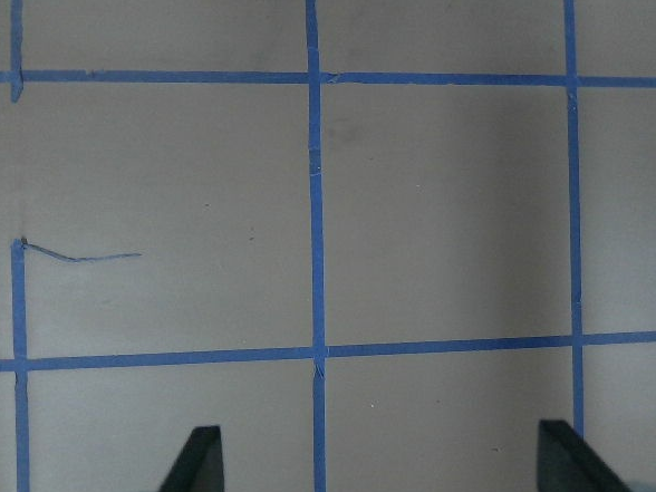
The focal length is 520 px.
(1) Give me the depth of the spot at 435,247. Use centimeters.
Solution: about 46.5 cm
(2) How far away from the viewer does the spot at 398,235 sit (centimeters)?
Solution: about 46.2 cm
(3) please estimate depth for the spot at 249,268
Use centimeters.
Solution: about 45.0 cm
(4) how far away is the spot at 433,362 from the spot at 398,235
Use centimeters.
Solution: about 11.8 cm
